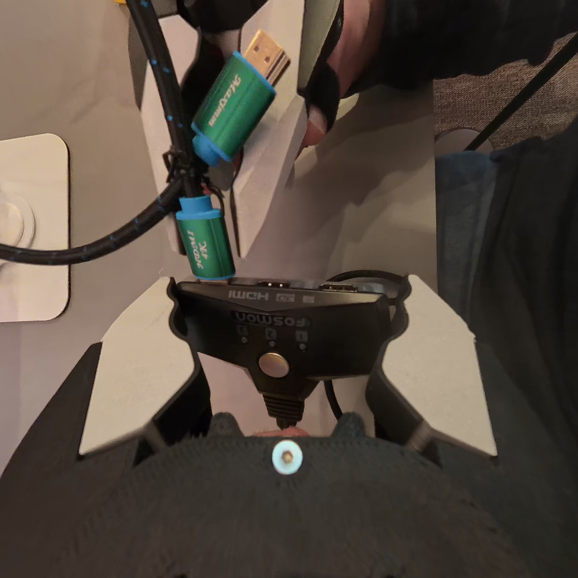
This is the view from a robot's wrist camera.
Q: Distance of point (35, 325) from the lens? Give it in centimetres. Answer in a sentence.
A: It's roughly 29.2 centimetres from the lens.
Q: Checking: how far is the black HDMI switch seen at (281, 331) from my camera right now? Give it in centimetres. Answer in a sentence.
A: The camera is 9.9 centimetres from the black HDMI switch seen at (281, 331).
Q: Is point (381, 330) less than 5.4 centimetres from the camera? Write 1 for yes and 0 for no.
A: 0
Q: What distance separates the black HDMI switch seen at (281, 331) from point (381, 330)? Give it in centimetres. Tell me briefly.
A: Straight line: 3.9 centimetres.
